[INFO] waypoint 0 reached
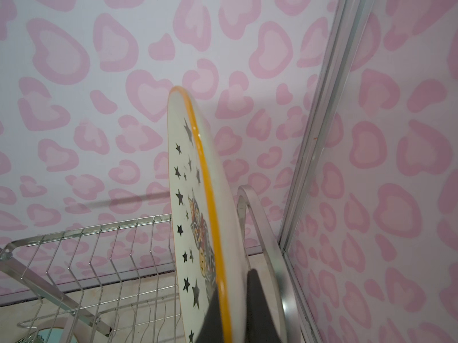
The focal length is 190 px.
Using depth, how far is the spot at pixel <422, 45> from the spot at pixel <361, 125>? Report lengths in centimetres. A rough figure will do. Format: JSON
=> {"answer_cm": 11}
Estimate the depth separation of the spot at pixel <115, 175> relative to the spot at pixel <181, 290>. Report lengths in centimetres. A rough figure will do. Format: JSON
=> {"answer_cm": 22}
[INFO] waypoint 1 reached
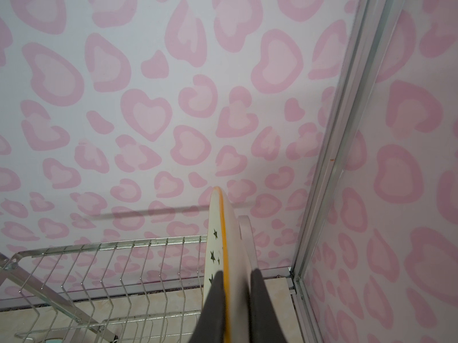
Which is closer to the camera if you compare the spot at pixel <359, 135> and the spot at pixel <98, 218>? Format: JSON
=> {"answer": "spot at pixel <359, 135>"}
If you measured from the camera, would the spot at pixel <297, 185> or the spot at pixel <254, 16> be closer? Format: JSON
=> {"answer": "spot at pixel <254, 16>"}
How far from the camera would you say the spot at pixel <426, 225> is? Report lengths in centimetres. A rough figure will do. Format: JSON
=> {"answer_cm": 20}
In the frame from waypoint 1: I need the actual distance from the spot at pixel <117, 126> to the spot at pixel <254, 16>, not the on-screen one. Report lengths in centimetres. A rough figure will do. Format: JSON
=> {"answer_cm": 24}
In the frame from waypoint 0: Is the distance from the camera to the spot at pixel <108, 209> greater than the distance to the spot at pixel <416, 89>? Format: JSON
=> {"answer": true}
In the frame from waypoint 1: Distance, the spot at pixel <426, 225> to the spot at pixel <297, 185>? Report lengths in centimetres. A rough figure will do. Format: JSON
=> {"answer_cm": 21}
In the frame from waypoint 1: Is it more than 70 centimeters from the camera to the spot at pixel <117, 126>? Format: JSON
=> {"answer": false}
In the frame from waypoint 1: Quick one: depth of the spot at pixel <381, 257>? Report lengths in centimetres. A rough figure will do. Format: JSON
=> {"answer_cm": 27}
